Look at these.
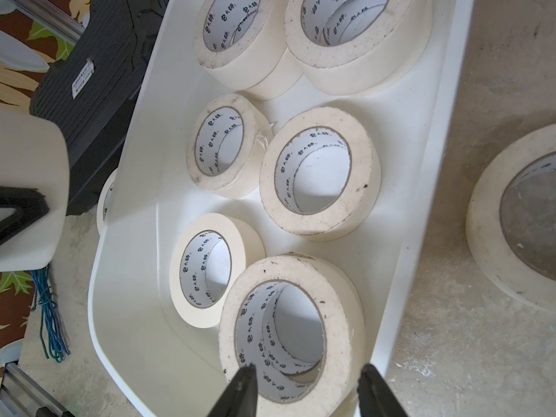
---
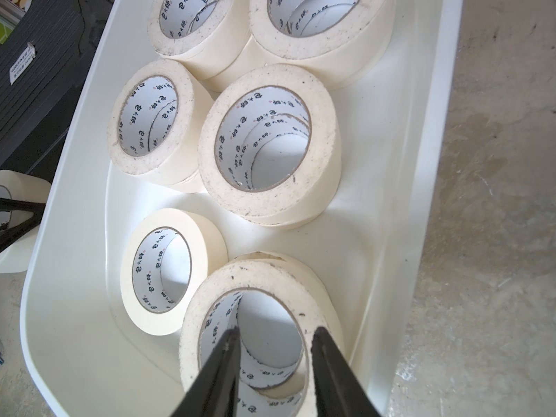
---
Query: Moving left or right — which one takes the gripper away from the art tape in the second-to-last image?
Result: left
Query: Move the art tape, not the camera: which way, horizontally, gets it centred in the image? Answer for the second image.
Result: right
